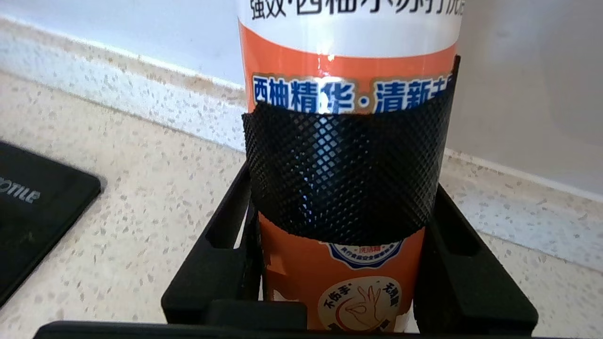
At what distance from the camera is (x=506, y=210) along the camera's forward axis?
17.9 cm

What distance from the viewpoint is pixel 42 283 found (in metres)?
0.15

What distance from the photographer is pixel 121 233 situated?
0.533ft

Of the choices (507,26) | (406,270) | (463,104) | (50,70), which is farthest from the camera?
(50,70)

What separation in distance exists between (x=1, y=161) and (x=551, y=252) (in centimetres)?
33.5

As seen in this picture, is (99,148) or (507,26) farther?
(99,148)

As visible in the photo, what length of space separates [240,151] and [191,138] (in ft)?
0.11

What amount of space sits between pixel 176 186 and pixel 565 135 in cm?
21.0

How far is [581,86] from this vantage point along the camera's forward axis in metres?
0.13

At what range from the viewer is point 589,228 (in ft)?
0.56

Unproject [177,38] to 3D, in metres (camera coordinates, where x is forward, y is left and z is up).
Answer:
(0.181, 0.074, 0.080)

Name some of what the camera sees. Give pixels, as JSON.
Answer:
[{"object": "detergent bottle", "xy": [348, 71]}]

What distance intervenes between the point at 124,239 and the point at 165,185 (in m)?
0.04

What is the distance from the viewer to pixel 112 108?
215 mm

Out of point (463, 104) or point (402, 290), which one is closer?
point (402, 290)

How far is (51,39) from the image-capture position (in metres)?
0.20

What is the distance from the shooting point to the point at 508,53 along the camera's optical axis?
13.0 cm

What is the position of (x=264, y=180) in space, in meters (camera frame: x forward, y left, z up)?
(0.084, 0.010, -0.002)
